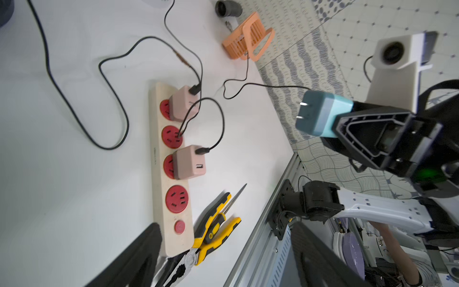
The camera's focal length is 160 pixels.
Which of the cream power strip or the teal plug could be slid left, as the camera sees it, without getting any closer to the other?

the cream power strip

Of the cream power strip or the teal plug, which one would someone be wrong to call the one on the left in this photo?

the teal plug

